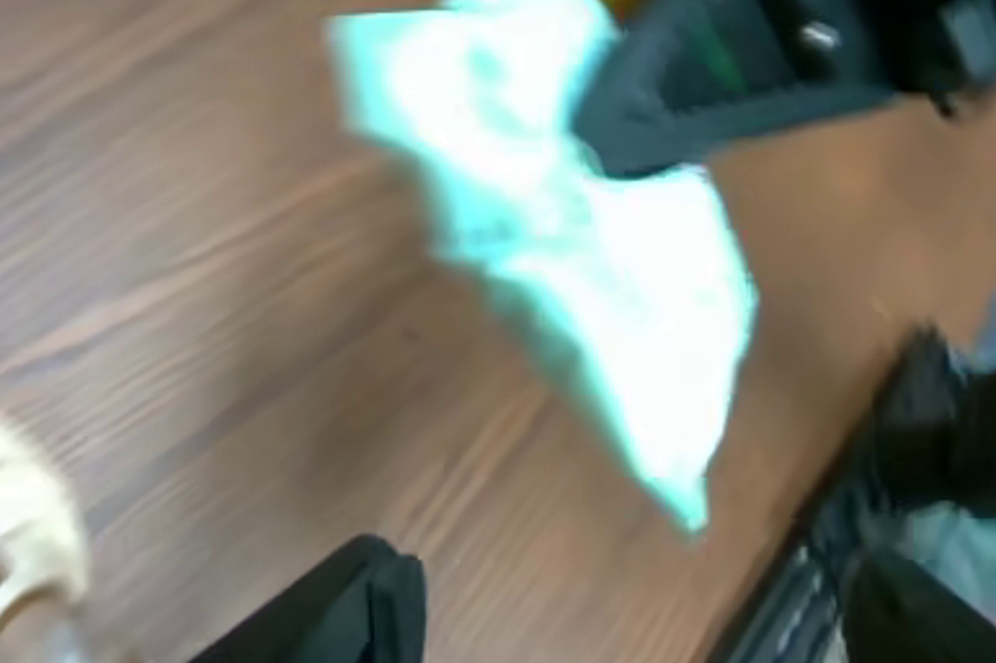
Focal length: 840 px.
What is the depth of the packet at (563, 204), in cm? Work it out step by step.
Real size ≈ 10.9 cm
Edges: (439, 5), (715, 449)
Size in the image = √((715 − 439)² + (449 − 5)²) = 523 px
Depth = focal length × real size ÷ size in the image = 840 × 10.9 ÷ 523 = 17.5 cm
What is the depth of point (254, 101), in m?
0.44
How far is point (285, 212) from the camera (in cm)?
43.8
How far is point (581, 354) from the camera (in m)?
0.17
